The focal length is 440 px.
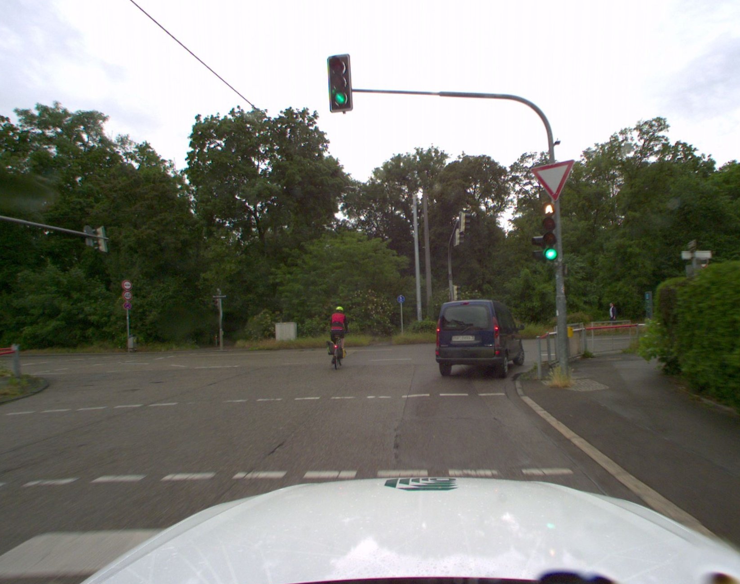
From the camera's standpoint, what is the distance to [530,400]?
22.5ft

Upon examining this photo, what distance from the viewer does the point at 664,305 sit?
722 cm

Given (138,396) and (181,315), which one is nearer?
(138,396)

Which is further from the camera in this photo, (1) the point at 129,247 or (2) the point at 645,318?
(1) the point at 129,247

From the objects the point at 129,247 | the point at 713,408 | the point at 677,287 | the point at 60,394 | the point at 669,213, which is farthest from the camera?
the point at 129,247

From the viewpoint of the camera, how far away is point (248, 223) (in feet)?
117

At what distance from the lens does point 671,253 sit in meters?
30.2

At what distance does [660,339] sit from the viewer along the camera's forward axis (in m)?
8.57

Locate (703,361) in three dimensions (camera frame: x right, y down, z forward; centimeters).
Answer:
(472, 97, 563)

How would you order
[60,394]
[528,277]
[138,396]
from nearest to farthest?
[138,396], [60,394], [528,277]

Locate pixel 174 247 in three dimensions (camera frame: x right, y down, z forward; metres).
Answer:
(-14.71, -3.31, 35.43)

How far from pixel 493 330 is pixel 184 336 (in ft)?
99.4

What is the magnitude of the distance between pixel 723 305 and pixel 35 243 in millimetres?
49179

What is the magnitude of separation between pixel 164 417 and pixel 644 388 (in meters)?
7.88

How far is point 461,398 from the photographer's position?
7.30 meters

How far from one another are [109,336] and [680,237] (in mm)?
43853

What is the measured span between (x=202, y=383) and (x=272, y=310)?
22937mm

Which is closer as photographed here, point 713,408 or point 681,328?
point 713,408

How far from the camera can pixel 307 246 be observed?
36.0 meters

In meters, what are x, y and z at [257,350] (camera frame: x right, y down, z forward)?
(-5.67, 3.03, 23.27)

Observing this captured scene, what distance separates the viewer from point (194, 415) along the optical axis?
723 centimetres

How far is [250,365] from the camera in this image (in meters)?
15.1

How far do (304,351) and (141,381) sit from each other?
318 inches
